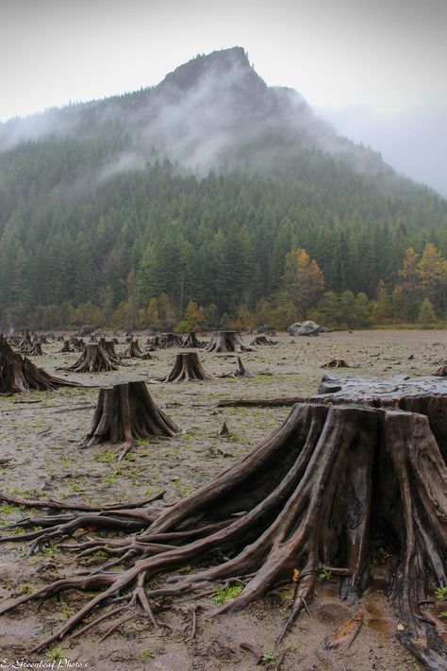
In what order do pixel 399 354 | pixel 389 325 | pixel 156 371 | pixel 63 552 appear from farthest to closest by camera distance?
pixel 389 325
pixel 399 354
pixel 156 371
pixel 63 552

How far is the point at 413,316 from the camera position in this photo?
6725 centimetres

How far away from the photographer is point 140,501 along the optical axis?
4754mm

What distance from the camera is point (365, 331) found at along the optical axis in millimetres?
58906

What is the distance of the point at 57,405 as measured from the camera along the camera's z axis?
36.0 feet

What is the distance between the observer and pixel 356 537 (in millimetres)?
3225

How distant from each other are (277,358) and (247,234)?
5819 cm

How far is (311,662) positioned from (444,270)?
74.4 m

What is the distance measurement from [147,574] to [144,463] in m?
3.11

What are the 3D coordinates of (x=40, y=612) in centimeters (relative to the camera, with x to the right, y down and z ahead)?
(-118, 178, 303)

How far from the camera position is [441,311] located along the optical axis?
66.8m

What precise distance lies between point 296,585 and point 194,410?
715 centimetres

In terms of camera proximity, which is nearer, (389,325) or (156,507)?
(156,507)

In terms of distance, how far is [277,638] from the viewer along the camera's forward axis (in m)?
2.65

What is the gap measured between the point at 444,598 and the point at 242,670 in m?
1.26

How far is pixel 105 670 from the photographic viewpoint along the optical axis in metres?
2.48

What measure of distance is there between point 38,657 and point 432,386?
3.60 metres

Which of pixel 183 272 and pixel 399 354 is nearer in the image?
pixel 399 354

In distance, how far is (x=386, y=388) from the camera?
4.29m

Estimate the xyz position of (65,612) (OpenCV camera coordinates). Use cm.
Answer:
(-101, 177, 302)

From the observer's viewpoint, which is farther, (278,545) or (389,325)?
(389,325)

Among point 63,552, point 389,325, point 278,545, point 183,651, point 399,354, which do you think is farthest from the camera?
point 389,325

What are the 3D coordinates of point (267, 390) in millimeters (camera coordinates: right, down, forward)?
(1181, 1473, 12680)
